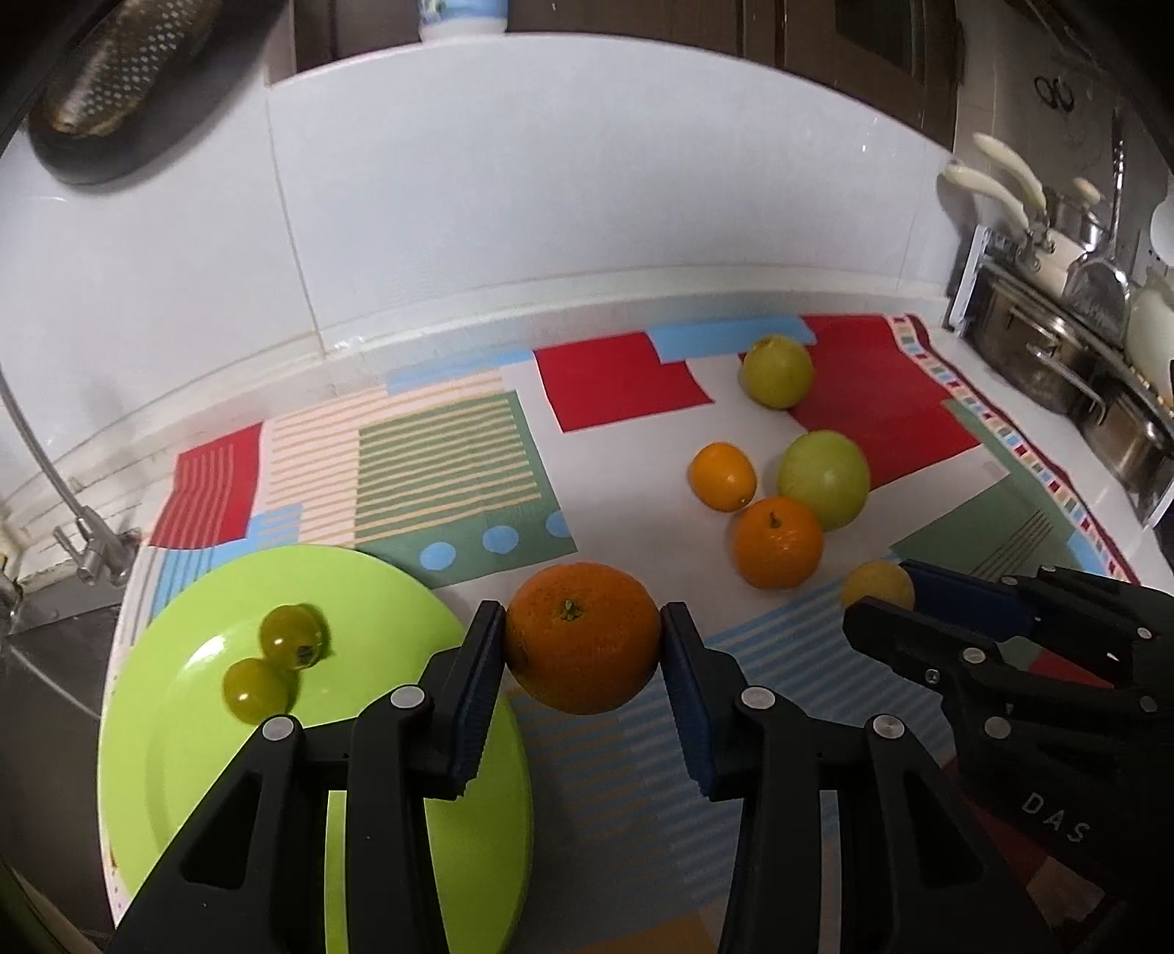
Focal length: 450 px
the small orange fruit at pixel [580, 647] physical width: 39 mm
